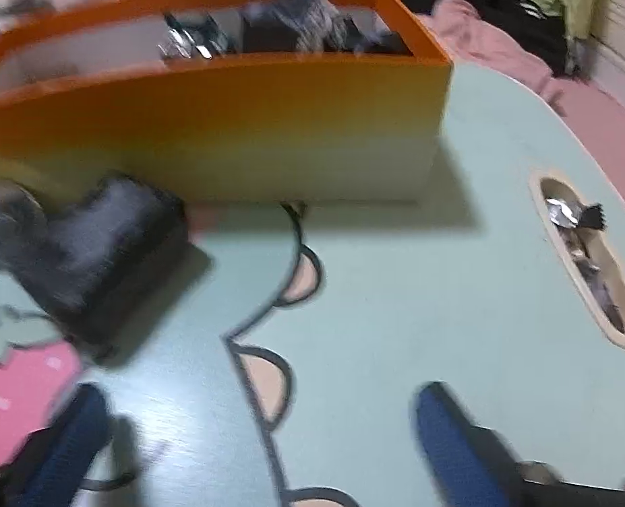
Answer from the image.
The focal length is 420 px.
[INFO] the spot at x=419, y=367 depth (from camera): 12.8 centimetres
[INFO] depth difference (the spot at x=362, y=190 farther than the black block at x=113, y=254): 5.7 centimetres
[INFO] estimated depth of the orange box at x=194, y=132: 14.3 centimetres
